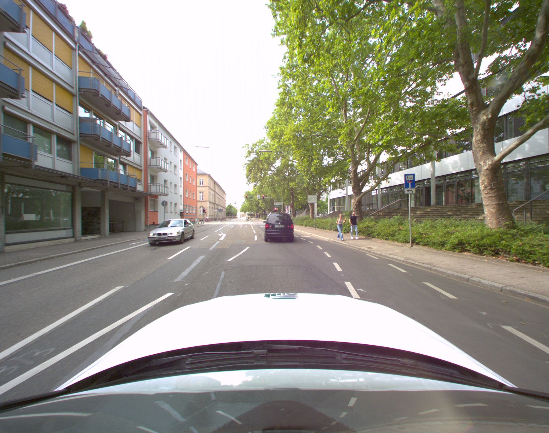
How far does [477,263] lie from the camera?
6024 mm

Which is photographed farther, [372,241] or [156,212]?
[156,212]

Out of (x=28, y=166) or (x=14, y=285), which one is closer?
(x=14, y=285)

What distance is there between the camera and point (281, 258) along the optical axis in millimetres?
7456

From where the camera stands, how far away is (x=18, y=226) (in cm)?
1184

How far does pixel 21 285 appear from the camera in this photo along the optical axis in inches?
193

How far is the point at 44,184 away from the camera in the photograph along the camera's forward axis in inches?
416

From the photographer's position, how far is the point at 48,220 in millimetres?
12032

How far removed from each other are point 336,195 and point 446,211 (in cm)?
3101

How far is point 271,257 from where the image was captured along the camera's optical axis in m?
7.44

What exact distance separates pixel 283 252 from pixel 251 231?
12292 millimetres

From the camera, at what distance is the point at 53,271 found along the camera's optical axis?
6.10 m

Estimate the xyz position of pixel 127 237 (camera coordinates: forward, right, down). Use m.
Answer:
(15.72, -11.51, 1.68)

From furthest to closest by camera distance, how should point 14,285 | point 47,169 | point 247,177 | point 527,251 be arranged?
point 247,177 > point 47,169 > point 527,251 > point 14,285

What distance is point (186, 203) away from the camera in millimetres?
35330

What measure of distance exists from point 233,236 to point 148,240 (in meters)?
5.60

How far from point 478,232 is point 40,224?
21192 mm

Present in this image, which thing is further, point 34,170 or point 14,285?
point 34,170

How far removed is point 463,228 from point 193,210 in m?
39.5

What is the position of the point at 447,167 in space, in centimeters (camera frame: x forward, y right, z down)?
(2075, 1709, -480)

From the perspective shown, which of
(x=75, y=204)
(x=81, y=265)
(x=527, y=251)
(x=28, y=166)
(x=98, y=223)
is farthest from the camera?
(x=98, y=223)

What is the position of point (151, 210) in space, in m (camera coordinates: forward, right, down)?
(22.65, -14.01, -0.49)

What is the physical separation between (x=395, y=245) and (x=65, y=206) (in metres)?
18.5
